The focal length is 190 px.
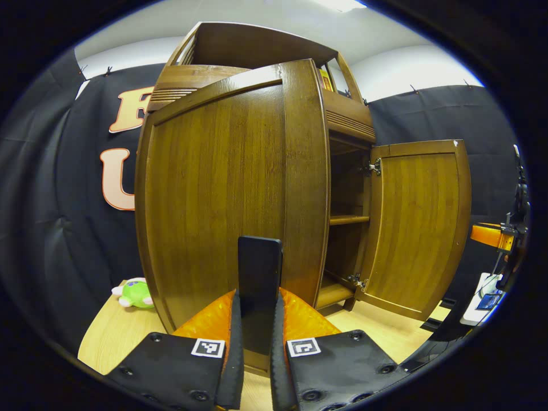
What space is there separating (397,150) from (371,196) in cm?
16.8

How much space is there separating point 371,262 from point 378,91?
90.85 inches

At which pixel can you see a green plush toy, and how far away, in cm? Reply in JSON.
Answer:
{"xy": [135, 292], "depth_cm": 40.8}

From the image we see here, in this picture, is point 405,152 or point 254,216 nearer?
point 254,216

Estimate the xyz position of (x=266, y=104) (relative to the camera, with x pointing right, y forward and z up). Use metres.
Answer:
(-0.004, 0.142, 0.104)

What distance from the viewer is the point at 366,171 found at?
48.0cm

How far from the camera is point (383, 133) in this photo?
1134mm

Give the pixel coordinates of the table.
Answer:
(109,337)

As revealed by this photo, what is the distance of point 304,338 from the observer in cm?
6.5

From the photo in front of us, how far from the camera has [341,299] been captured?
19.13 inches

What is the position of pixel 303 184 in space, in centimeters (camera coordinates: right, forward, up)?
(2.2, 12.8, 1.7)

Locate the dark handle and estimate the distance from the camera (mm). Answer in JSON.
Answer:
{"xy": [260, 271], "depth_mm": 105}

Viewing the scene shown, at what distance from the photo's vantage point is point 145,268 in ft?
0.798

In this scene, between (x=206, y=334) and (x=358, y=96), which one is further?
(x=358, y=96)

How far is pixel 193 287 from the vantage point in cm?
19.7

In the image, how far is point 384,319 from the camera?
42.5 centimetres

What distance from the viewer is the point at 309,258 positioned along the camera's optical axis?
0.415 feet

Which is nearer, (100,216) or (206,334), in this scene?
(206,334)

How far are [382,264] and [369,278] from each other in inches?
2.75

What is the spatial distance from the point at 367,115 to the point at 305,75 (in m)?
0.446
